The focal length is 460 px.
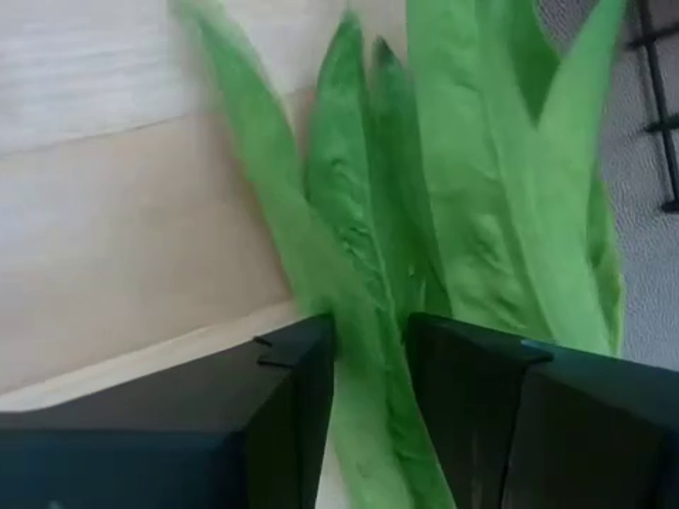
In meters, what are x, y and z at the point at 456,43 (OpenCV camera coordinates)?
(0.024, -0.044, 0.096)

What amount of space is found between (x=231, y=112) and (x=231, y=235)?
0.029 metres

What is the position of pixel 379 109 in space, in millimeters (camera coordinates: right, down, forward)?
(9, -34, 107)

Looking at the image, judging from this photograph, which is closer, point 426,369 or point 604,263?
point 426,369

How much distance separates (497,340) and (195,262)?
0.069 meters

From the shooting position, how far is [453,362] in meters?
0.078

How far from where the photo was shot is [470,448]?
73 millimetres

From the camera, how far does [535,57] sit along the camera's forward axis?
0.351 ft

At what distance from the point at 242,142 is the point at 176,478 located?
8.4cm

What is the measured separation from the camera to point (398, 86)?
10.7 cm

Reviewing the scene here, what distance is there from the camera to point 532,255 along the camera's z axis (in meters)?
0.103

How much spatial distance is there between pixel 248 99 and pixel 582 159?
78 mm

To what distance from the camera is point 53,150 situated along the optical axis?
95 millimetres

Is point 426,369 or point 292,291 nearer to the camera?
point 426,369

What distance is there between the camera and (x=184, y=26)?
10.1 cm

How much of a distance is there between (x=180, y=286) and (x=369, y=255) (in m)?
0.045

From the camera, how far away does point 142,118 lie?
10.0 cm

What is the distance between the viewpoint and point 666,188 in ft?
0.512

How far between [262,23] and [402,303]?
0.073 metres

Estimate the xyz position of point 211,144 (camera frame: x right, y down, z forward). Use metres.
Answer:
(-0.030, -0.025, 0.106)
